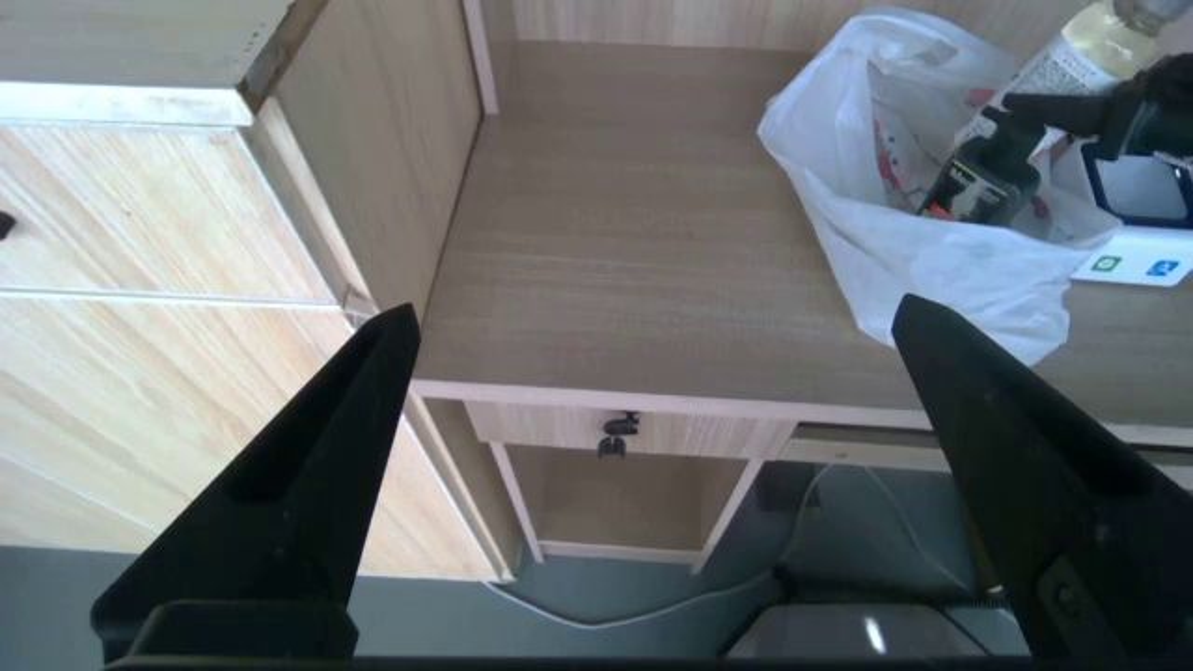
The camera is 16.0 inches above the work surface.
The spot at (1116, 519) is 13.1 inches above the work surface.
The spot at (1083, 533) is 12.9 inches above the work surface.
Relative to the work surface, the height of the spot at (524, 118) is 0.0 inches.
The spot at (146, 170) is 8.3 inches above the work surface.
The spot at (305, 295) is 4.6 inches above the work surface.
